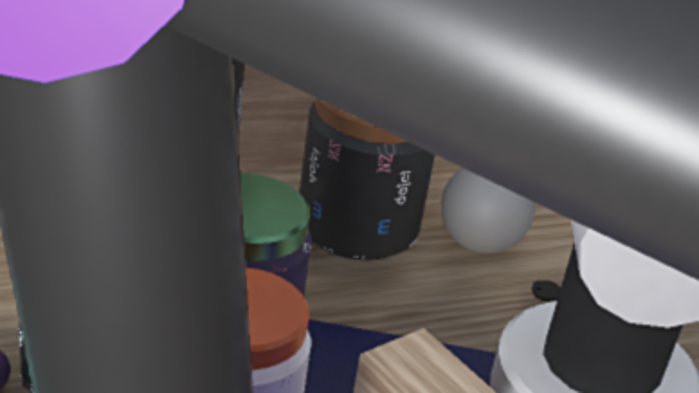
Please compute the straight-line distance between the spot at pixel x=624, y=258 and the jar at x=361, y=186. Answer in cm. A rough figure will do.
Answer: 22
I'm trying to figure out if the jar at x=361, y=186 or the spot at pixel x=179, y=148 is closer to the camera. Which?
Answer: spot at pixel x=179, y=148
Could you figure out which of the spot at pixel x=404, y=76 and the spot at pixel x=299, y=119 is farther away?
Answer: spot at pixel x=299, y=119
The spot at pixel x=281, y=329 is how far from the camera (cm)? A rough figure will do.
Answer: 52
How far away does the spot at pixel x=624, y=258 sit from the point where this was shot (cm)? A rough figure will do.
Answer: 58
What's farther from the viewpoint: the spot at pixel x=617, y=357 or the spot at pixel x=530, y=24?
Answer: spot at pixel x=617, y=357
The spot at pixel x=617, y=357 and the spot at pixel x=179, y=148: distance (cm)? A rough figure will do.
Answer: 39
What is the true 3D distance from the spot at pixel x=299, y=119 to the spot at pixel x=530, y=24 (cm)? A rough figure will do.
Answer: 91
